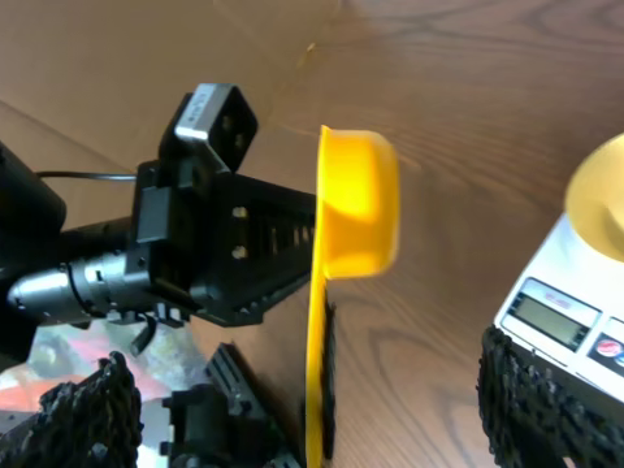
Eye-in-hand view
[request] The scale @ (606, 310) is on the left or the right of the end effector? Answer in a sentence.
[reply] In this image, the scale @ (606, 310) sits on the gripper's right.
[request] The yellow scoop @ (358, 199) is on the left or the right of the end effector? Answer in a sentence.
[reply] In this image, the yellow scoop @ (358, 199) sits on the gripper's right.
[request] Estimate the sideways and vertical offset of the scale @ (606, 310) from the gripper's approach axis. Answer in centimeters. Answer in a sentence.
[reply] The in-plane displacement from the gripper axis to the scale @ (606, 310) amounts to 25.5 centimeters right and 12.9 centimeters down.
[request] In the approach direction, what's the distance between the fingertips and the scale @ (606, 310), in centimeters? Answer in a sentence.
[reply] The fingertips would draw level with the scale @ (606, 310) after a forward move of 21.5 centimeters.
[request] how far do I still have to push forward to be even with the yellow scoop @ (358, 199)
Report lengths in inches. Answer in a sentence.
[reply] The axial distance from the jaws to the yellow scoop @ (358, 199) is 3.0 inches.
